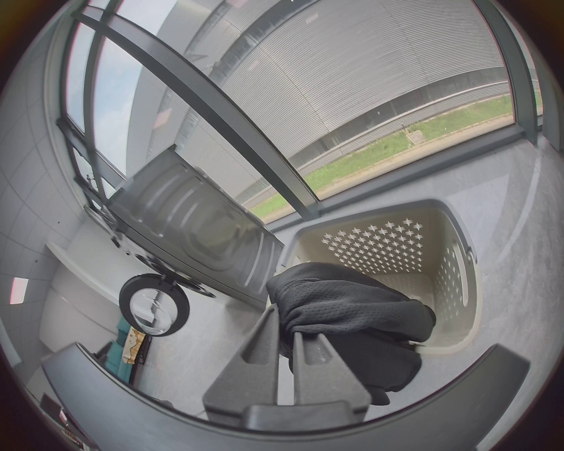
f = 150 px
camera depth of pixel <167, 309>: 71.1 centimeters
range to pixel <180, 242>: 46.5 centimeters
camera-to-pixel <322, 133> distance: 63.3 centimeters
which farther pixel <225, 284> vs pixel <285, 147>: pixel <285, 147>
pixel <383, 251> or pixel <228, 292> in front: pixel <383, 251>
